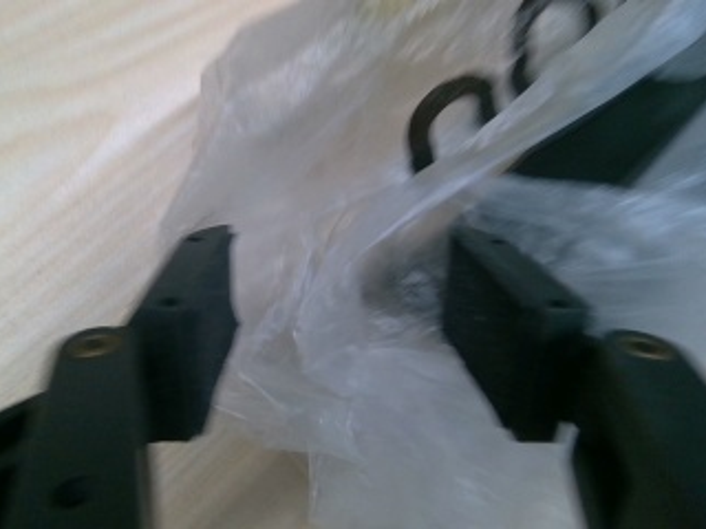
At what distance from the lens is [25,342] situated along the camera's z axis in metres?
0.12

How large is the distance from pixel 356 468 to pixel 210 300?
6.7cm

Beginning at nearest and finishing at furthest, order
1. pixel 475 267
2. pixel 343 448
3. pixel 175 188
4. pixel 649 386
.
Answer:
pixel 649 386 → pixel 475 267 → pixel 343 448 → pixel 175 188

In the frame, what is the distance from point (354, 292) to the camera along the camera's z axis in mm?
143

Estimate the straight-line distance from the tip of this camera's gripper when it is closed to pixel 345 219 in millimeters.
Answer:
45

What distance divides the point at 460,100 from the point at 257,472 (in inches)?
5.41

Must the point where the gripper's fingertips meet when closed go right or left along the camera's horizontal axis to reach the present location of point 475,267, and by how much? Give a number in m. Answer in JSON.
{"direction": "right", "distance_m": 0.025}

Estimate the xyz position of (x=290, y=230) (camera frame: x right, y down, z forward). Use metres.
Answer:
(-0.020, -0.011, 0.149)

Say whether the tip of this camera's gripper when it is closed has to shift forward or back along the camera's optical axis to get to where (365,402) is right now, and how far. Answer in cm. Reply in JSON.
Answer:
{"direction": "forward", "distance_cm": 2.1}

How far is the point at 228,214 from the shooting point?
14.5cm

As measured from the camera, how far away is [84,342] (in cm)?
6.9

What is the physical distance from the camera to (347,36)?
0.18 meters

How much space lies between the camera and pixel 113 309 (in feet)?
0.43

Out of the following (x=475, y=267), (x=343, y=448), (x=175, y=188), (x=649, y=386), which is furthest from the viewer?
(x=175, y=188)

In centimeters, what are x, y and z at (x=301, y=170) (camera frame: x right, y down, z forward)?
(-1.8, -3.1, 16.0)

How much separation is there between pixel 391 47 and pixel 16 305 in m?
0.15

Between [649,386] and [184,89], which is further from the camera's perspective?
[184,89]

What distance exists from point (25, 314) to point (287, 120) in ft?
0.33

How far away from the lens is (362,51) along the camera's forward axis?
0.18 metres

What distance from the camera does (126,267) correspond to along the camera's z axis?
136mm

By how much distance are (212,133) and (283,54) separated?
0.04 meters

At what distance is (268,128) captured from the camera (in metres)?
0.16

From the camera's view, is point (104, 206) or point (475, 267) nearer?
point (475, 267)

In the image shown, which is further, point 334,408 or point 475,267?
point 334,408

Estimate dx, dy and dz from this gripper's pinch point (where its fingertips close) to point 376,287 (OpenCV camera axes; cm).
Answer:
(0.8, 0.5, 3.3)

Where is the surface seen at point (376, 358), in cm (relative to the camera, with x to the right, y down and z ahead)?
(0.6, 2.7, 14.1)

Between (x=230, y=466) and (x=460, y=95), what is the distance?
5.56 inches
